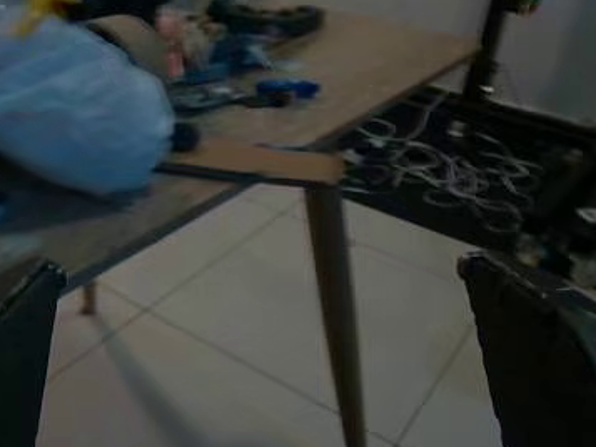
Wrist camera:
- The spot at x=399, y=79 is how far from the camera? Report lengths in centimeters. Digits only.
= 63.9
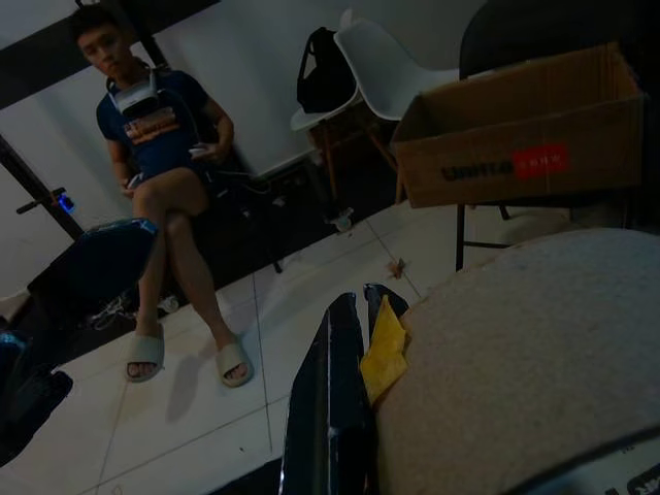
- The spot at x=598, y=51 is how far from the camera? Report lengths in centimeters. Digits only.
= 86.5
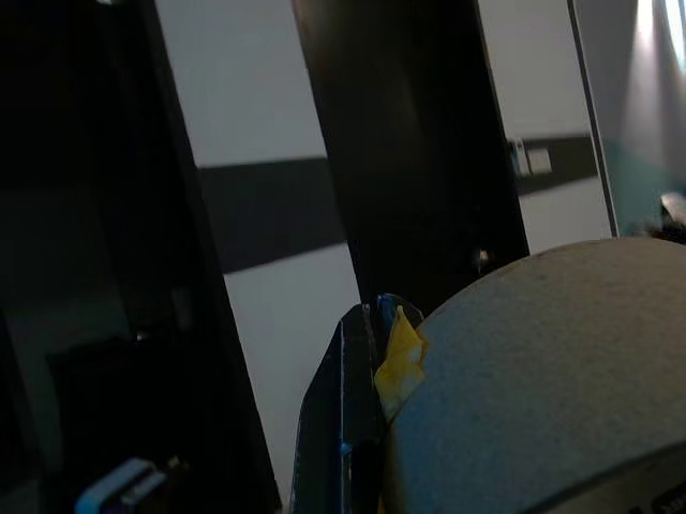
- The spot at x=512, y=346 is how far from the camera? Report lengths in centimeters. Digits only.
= 6.1
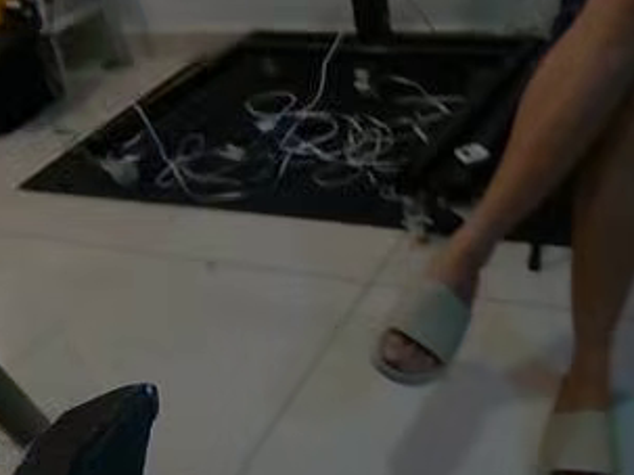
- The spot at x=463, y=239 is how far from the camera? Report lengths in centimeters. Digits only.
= 105.1
